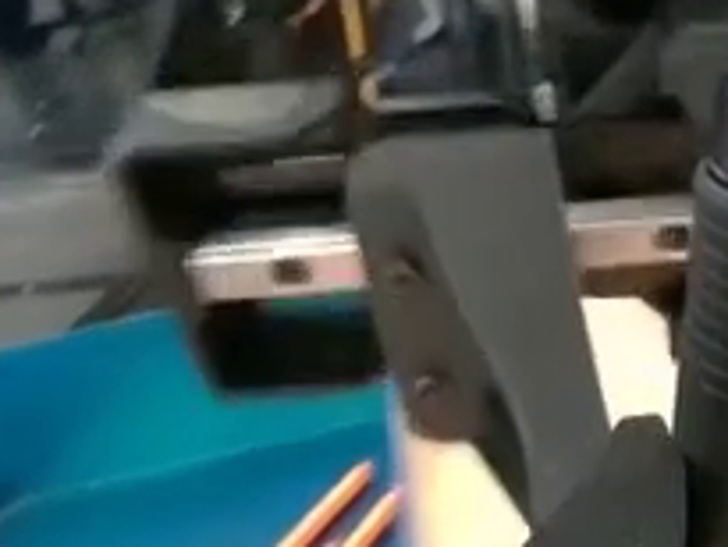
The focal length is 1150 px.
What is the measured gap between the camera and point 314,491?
1.508 ft

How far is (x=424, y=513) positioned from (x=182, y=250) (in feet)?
0.847

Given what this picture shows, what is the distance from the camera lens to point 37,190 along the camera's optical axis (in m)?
3.673

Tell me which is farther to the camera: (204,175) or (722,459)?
(204,175)

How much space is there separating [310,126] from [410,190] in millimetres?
22

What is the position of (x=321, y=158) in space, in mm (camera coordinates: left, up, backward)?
(6, 17, -179)

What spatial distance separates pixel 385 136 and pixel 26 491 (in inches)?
14.77

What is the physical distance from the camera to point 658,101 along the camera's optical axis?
17.7cm

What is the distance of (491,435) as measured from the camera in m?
0.157

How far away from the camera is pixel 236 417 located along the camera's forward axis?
495 mm

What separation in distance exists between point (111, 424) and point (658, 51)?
36.5 centimetres

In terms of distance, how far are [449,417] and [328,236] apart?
0.035 m

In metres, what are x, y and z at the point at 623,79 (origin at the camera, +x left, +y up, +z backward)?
(-0.041, 0.031, -0.179)

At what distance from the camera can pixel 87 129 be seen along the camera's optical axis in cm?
365.4

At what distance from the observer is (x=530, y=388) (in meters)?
0.146

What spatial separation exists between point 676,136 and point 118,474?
1.225ft

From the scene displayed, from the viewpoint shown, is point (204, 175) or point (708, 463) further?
point (204, 175)

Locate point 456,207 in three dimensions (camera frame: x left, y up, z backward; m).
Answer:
(-0.013, 0.009, -0.159)

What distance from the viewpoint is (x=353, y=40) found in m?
2.337

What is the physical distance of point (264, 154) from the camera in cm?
17.7
